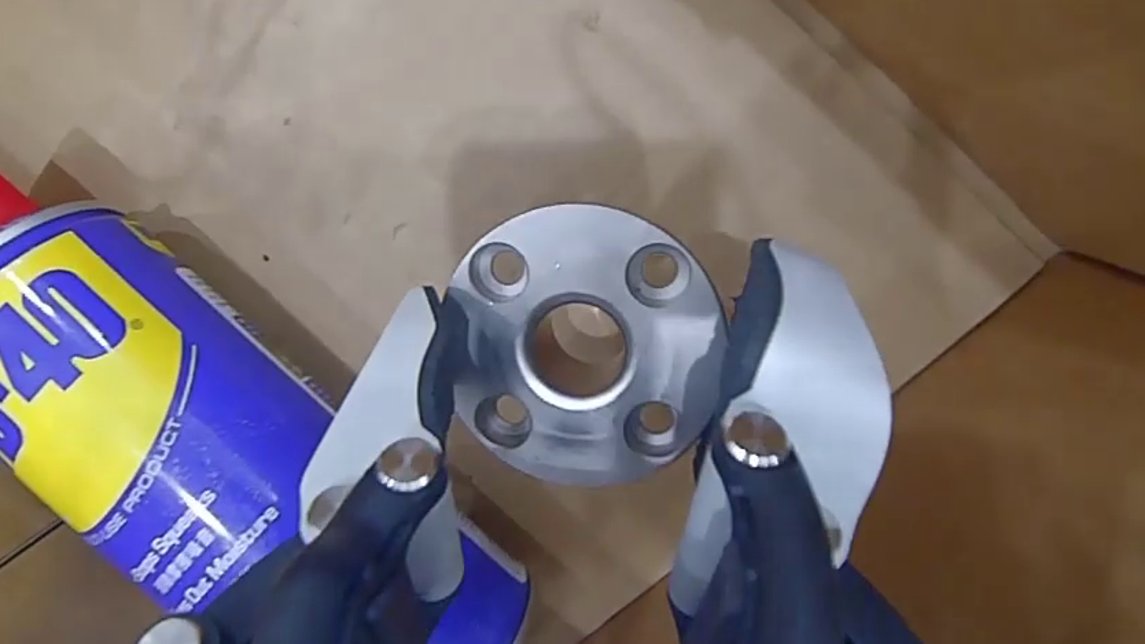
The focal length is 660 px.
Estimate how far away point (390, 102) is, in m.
0.17
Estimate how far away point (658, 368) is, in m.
0.12
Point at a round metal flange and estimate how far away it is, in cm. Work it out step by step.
Position in the image: (588, 379)
Edge pixels: (582, 203), (596, 485)
Size in the image = √((596 − 582)² + (485 − 203)²) = 282 px
Physical size ≈ 5.2 cm
Distance = focal length × physical size / size in the image = 660 × 5.2 / 282 = 12.2 cm
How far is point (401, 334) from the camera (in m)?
0.11
